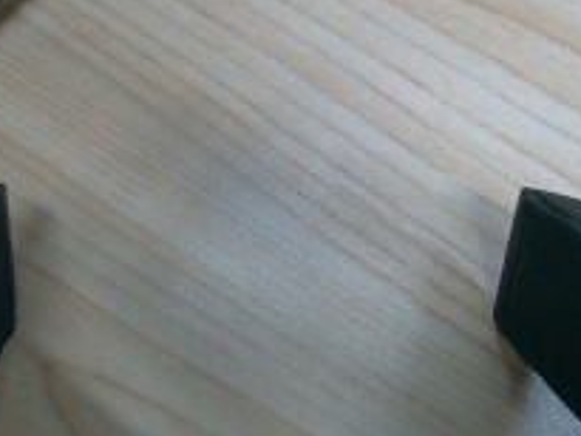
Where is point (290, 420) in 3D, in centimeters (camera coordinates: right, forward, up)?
(0.0, 9.6, -3.1)

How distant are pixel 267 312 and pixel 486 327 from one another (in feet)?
0.117

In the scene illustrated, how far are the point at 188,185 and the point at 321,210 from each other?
2.4 centimetres

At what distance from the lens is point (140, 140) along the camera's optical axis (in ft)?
0.372

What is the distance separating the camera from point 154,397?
0.309ft

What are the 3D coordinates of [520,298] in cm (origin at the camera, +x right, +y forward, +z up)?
(3.1, 9.2, -1.1)

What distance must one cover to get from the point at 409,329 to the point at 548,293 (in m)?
0.025

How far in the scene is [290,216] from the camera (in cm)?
11.1

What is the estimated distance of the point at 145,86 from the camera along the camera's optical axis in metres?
0.119

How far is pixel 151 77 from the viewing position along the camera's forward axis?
4.73 inches

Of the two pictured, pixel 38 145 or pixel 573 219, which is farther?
pixel 38 145

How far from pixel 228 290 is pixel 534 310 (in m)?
0.045

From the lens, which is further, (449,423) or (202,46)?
(202,46)

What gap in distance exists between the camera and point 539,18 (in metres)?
0.139

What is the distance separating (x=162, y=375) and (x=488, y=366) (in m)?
0.051

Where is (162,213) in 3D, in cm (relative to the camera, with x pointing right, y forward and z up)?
(-2.3, 10.8, 0.1)

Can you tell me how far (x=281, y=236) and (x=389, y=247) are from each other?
1.9 centimetres

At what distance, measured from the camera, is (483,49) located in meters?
0.133

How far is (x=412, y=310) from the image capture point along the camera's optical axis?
0.106 metres

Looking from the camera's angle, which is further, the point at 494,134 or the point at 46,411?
the point at 494,134

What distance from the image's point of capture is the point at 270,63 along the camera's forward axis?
0.125 m
